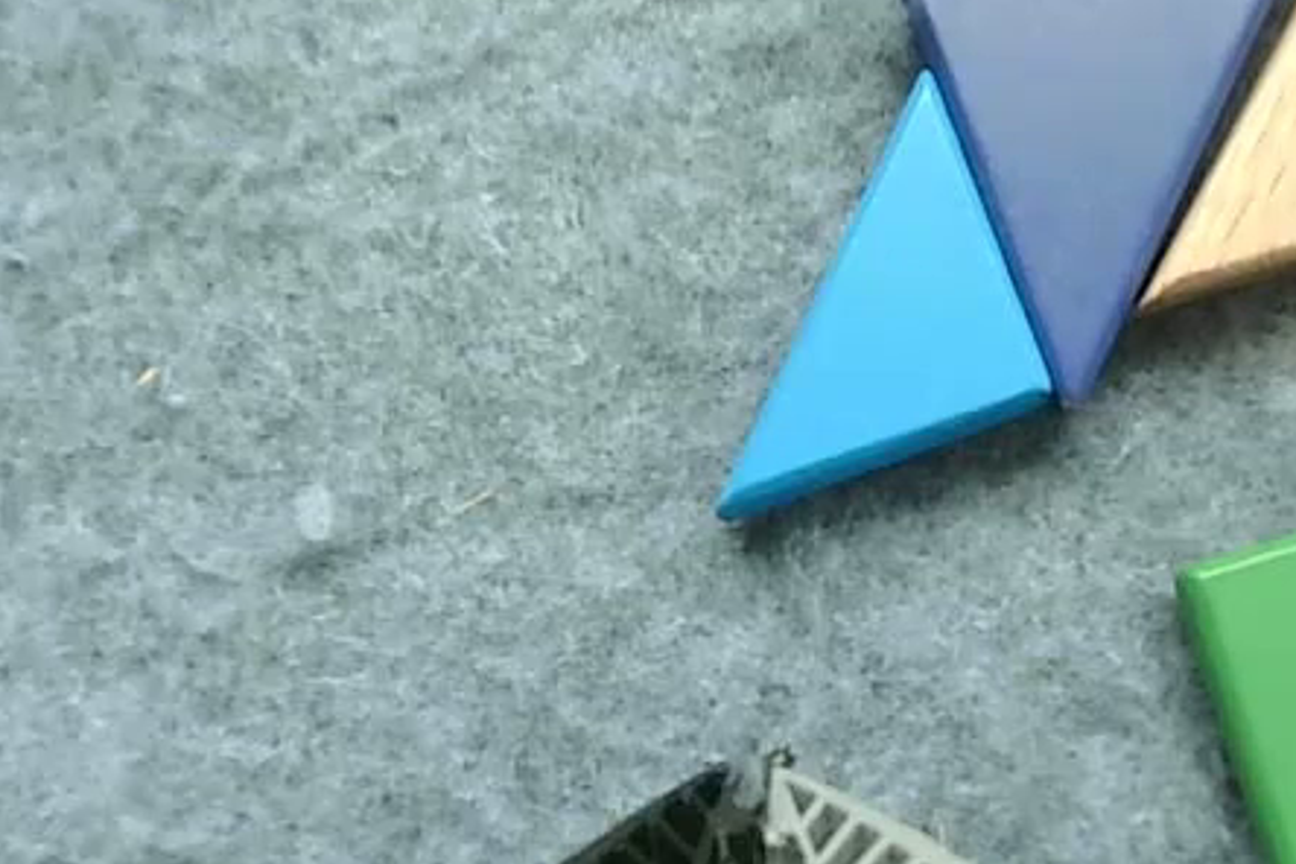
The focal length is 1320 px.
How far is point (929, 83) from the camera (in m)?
0.127
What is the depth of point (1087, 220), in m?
0.124
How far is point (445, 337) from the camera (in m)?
0.140
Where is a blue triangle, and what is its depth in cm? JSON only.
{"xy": [912, 322], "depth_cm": 12.6}
